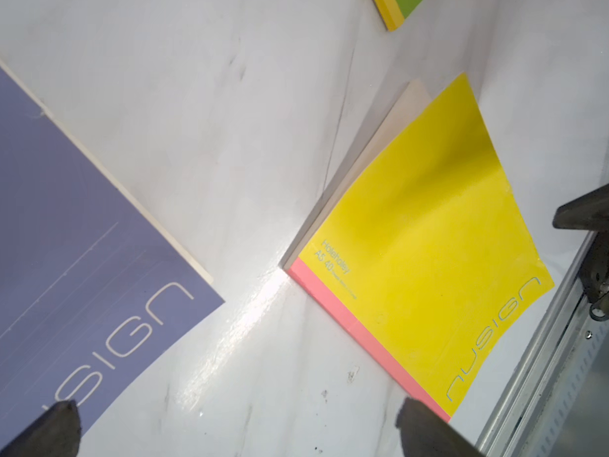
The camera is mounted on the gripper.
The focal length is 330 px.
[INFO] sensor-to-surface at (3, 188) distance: 10.9 centimeters
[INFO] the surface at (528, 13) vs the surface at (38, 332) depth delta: 19.2 centimeters
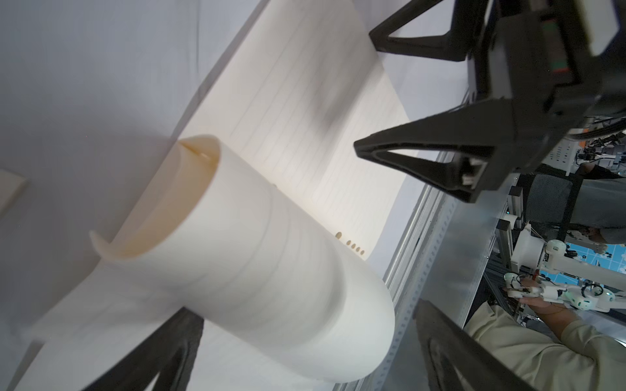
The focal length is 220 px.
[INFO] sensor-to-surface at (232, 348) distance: 15.9 centimeters
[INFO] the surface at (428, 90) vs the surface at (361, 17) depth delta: 8.9 centimeters
